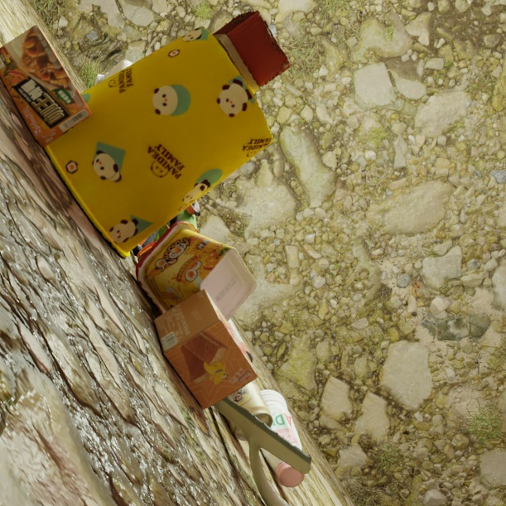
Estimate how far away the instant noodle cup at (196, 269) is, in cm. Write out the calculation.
Opposite edges: (163, 233), (231, 318)
Real size ≈ 14.4 cm
Size in the image = √((231 - 163)² + (318 - 233)²) = 109 px
Focal length ≈ 760 px
Depth = focal length × real size / size in the image = 760 × 14.4 / 109 = 100.4 cm
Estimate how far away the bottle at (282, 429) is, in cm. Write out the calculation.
Opposite edges: (277, 391), (287, 487)
Real size ≈ 15.4 cm
Size in the image = √((287 - 277)² + (487 - 391)²) = 97 px
Depth = focal length × real size / size in the image = 760 × 15.4 / 97 = 120.7 cm
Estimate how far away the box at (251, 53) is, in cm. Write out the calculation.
Opposite edges: (232, 19), (275, 77)
Real size ≈ 9.7 cm
Size in the image = √((275 - 232)² + (77 - 19)²) = 72 px
Depth = focal length × real size / size in the image = 760 × 9.7 / 72 = 102.4 cm
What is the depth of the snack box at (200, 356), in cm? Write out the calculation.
Opposite edges: (175, 306), (231, 394)
Real size ≈ 12.5 cm
Size in the image = √((231 - 175)² + (394 - 306)²) = 104 px
Depth = focal length × real size / size in the image = 760 × 12.5 / 104 = 91.3 cm
